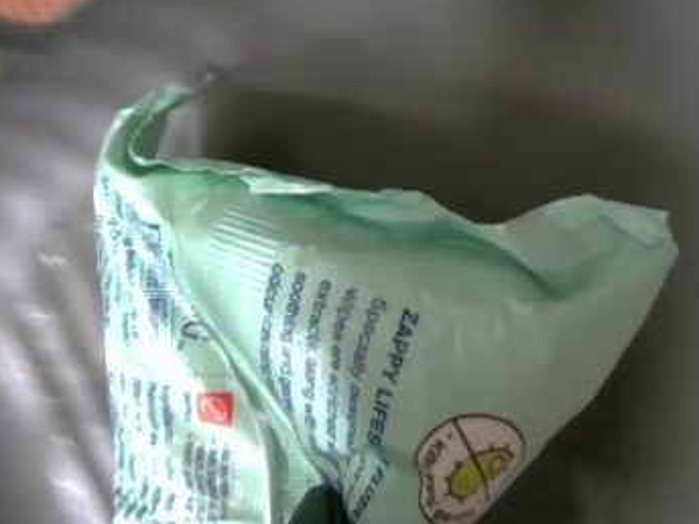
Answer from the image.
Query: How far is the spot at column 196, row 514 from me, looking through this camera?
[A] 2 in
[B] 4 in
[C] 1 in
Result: [B] 4 in
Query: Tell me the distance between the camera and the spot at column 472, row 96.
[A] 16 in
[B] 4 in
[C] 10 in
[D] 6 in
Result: [B] 4 in
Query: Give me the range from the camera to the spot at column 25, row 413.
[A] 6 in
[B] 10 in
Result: [A] 6 in
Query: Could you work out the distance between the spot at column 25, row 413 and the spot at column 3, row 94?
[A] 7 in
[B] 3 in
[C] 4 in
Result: [B] 3 in
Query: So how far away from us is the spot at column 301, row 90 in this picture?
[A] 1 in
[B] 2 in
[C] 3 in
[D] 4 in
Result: [D] 4 in
